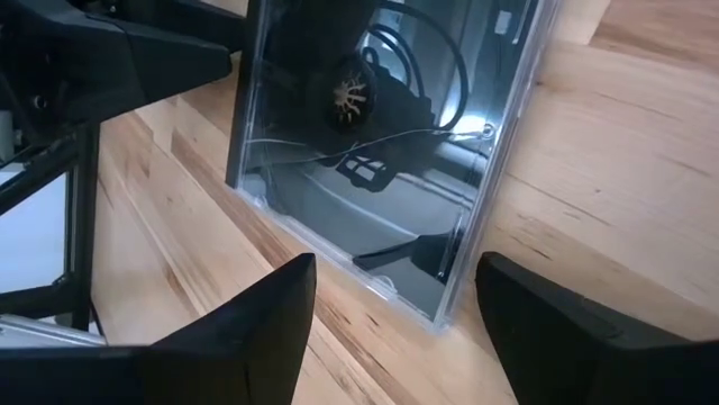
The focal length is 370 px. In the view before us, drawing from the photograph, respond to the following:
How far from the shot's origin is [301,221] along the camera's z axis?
0.15 metres

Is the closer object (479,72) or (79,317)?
(479,72)

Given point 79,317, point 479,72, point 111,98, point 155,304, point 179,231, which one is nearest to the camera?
point 479,72

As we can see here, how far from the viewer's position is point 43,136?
138 mm

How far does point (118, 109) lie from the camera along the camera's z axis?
5.79 inches

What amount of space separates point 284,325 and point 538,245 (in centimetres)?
6.4

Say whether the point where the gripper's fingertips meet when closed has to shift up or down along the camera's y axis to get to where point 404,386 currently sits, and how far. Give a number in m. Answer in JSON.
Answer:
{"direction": "down", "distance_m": 0.044}

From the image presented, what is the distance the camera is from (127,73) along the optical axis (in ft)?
0.46

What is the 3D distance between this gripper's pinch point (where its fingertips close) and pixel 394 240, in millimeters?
14

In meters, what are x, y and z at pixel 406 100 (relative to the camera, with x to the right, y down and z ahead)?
(0.013, -0.032, 0.115)

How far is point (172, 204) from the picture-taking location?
0.25 meters

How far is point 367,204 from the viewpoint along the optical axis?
0.423 ft

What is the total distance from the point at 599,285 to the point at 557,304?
0.067 ft

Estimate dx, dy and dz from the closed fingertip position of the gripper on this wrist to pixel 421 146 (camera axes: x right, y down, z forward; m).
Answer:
(0.007, -0.036, 0.003)

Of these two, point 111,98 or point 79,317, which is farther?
point 79,317

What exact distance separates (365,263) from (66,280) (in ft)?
1.82

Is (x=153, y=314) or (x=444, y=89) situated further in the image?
(x=153, y=314)

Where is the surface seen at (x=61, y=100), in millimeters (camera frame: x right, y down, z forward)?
(-119, -40, 140)

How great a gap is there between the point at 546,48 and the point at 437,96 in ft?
0.10

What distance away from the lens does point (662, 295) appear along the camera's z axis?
7.5cm

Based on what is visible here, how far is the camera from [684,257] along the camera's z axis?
7.3 centimetres

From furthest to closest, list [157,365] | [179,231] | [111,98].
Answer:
[179,231] > [111,98] > [157,365]

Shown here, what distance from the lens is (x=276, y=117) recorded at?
0.16 meters

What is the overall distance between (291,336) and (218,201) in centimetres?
14.5

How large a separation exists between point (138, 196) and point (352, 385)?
0.25 m

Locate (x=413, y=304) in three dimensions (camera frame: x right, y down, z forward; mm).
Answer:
(16, 33, 118)

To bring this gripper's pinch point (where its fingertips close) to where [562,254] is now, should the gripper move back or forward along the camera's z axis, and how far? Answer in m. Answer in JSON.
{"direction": "back", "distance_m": 0.021}
